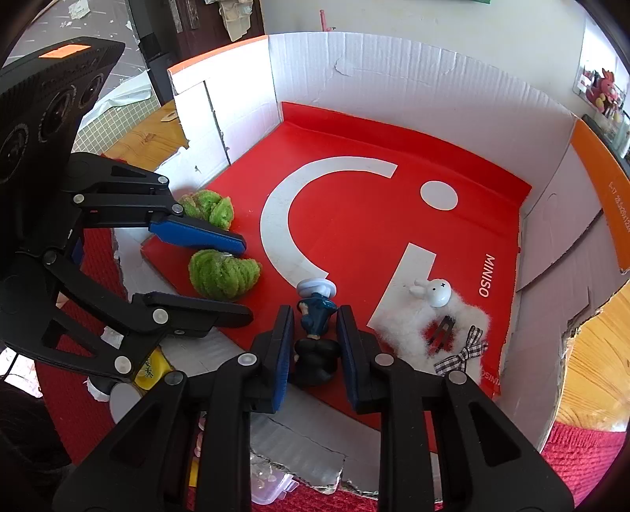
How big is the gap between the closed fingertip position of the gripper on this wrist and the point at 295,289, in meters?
0.022

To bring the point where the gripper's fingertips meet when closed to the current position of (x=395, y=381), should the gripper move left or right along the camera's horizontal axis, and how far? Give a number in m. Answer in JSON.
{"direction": "right", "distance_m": 0.024}

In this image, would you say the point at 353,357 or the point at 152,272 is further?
the point at 152,272

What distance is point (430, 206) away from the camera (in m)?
0.165

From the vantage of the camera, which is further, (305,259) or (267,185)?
(267,185)

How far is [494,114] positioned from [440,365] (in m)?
0.174

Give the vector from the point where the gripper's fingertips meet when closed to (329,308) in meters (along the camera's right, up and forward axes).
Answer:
(0.007, 0.010, -0.014)

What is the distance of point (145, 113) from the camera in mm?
863

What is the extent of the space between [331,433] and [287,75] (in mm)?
283

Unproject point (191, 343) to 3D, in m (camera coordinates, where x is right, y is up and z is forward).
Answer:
(-0.071, -0.053, 0.125)

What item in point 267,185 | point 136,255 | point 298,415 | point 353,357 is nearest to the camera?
point 353,357

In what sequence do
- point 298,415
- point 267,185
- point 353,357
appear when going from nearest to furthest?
1. point 353,357
2. point 298,415
3. point 267,185

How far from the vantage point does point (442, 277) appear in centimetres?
13.5

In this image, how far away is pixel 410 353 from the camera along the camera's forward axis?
0.099 m

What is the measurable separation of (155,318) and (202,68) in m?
0.180

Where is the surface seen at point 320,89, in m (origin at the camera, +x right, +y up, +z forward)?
(0.008, 0.155, 0.193)

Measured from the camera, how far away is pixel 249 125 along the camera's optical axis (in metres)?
0.212

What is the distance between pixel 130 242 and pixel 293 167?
14.7cm

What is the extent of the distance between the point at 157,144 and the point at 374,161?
315mm

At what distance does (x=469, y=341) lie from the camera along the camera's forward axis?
96 mm

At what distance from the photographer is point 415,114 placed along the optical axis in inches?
6.44

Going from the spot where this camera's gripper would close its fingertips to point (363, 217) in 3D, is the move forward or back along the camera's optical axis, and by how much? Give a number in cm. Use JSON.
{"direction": "forward", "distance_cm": 3.7}

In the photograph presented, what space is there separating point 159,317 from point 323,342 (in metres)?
0.074

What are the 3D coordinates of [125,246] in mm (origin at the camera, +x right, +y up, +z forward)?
(-132, 5, 135)

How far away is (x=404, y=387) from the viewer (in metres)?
0.061

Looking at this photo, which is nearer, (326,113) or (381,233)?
(381,233)

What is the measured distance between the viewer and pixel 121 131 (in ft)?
2.642
